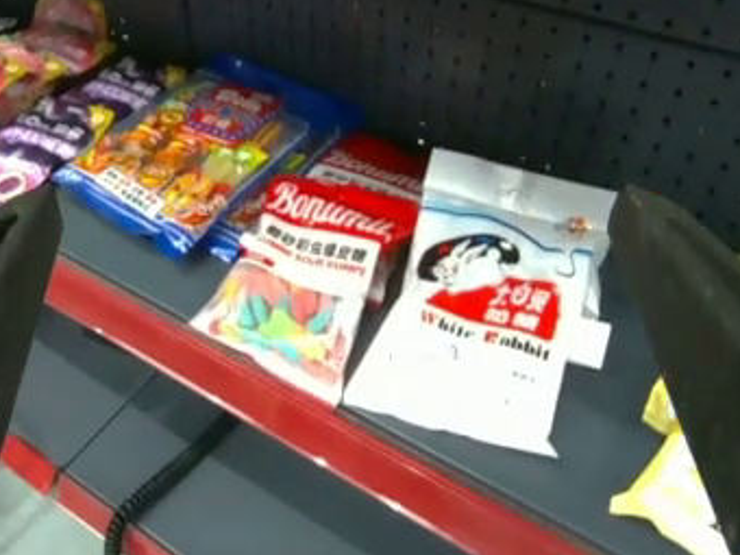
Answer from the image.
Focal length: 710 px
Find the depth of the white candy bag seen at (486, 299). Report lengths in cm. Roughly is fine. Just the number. 53
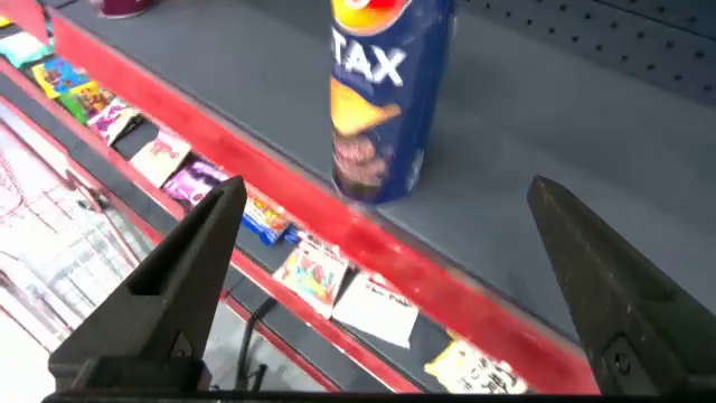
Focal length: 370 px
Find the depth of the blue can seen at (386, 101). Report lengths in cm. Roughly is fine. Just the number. 17
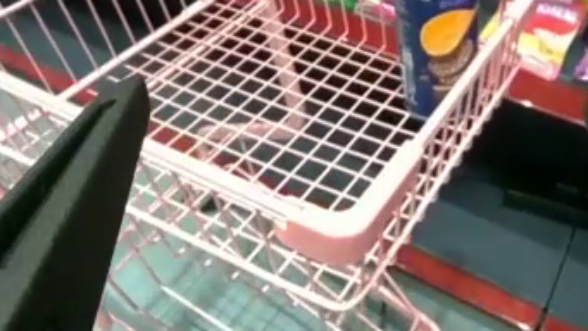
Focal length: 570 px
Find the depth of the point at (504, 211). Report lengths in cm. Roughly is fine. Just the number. 102
